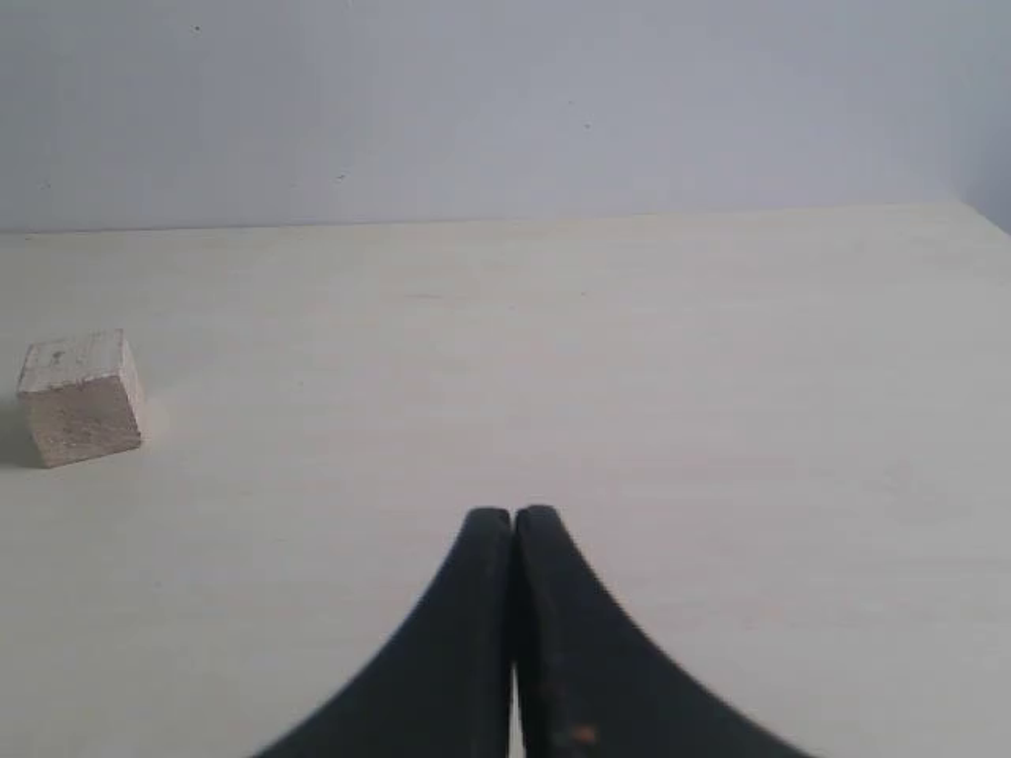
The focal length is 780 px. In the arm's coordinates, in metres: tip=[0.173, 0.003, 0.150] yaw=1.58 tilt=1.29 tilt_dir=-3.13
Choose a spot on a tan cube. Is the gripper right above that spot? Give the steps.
Tan cube: pixel (82, 397)
Spot straight below the gripper: below the image
Error right in the image: about -0.221 m
Error up in the image: about 0.241 m
Image right, in the arm's axes = (cos(yaw), sin(yaw)) = (cos(1.58), sin(1.58)) = (-0.009, 1.000)
Image up, in the arm's axes = (-sin(yaw), cos(yaw)) = (-1.000, -0.009)
Move = error right * image right + error up * image up = -0.221 * (-0.009, 1.000) + 0.241 * (-1.000, -0.009) = (-0.239, -0.223) m
New position = tip + move = (0.173, 0.003) + (-0.239, -0.223) = (-0.066, -0.220) m
Length of the move = sqrt((-0.239)^2 + (-0.223)^2) = 0.327 m
Lined up (within 0.02 m)? 0.327 >= 0.02, so no
